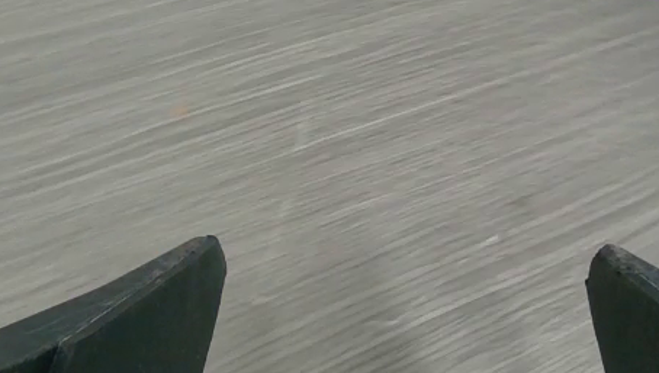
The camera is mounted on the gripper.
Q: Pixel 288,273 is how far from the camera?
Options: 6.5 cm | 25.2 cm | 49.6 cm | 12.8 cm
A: 25.2 cm
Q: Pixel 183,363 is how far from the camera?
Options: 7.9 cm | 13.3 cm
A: 13.3 cm
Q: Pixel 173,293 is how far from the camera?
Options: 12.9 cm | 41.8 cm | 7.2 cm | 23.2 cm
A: 12.9 cm
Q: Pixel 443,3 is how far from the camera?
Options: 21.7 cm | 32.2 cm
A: 32.2 cm
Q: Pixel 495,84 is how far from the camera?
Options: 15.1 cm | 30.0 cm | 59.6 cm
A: 30.0 cm
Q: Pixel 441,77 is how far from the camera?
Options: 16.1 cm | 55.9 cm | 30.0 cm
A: 30.0 cm
